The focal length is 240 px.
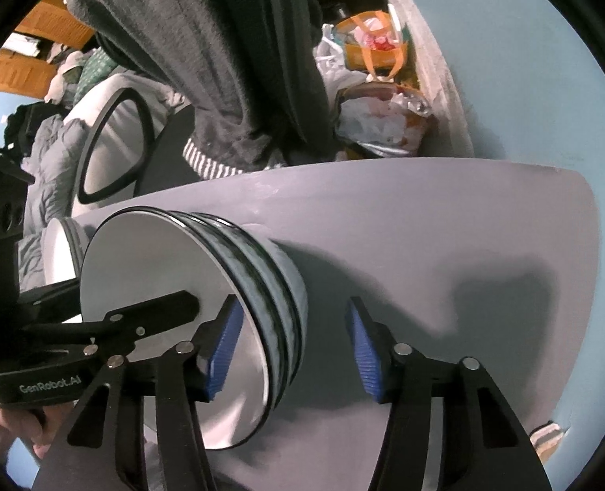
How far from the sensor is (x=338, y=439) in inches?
6.60

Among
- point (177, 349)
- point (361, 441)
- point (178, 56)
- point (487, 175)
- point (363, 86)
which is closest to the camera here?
point (177, 349)

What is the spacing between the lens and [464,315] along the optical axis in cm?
13.5

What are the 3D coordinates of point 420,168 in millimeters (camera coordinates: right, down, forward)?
(75, -48, 135)

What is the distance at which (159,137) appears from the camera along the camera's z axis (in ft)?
1.53

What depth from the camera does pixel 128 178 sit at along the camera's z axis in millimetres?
493

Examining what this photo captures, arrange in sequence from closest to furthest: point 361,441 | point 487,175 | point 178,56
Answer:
1. point 487,175
2. point 361,441
3. point 178,56

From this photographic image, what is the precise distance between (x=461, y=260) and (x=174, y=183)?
502 mm

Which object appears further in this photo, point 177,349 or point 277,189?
point 277,189

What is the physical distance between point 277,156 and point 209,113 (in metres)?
0.17

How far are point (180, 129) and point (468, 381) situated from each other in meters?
0.59

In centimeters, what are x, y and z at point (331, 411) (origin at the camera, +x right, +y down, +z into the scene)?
(2.5, 13.8, 16.7)

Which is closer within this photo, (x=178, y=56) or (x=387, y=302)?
(x=387, y=302)

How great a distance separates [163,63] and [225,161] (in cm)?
20.6

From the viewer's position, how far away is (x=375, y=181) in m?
0.14

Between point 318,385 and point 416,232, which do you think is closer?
point 416,232

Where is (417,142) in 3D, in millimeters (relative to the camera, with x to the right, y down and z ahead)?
(281, -248, 508)

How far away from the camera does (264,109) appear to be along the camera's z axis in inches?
12.19

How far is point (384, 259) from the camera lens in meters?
0.15

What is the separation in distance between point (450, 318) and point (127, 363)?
17.9 cm

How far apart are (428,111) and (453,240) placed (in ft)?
1.74

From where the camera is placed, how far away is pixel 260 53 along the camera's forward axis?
0.20 meters

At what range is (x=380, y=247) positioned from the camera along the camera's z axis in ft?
0.49
